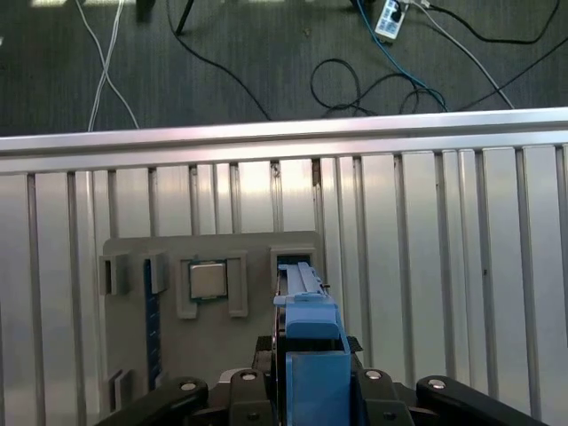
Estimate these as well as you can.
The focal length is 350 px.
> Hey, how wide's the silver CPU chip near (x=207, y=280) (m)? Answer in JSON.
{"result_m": 0.032}
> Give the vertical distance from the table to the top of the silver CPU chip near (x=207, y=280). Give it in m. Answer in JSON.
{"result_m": 0.021}
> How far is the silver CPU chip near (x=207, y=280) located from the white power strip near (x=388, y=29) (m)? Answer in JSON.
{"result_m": 1.174}
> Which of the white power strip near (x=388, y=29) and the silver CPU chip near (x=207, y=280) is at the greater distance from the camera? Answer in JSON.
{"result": "white power strip"}
